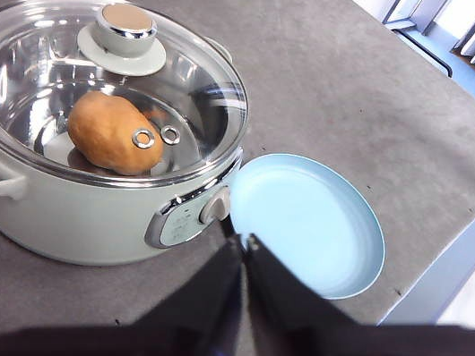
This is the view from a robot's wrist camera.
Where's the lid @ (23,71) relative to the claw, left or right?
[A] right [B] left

[B] left

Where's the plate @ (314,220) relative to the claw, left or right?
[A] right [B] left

[A] right

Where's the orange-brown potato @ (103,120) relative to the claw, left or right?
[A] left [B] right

[A] left

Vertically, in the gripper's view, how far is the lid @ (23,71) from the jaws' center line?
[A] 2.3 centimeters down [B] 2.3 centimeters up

[B] 2.3 centimeters up

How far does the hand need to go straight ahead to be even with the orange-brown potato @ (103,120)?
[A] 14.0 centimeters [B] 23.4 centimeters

[B] 23.4 centimeters

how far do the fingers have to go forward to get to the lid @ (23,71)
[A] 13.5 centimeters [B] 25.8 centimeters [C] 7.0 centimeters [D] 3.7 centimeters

[B] 25.8 centimeters

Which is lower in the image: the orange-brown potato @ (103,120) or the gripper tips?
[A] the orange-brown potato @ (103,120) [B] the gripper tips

[B] the gripper tips

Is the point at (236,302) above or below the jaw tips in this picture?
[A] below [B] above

[A] below

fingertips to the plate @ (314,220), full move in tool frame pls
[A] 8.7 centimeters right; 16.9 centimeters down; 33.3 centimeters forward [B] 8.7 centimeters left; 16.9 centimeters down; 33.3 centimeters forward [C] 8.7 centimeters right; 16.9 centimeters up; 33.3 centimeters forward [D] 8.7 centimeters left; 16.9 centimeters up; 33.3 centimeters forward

[A] 8.7 centimeters right; 16.9 centimeters down; 33.3 centimeters forward

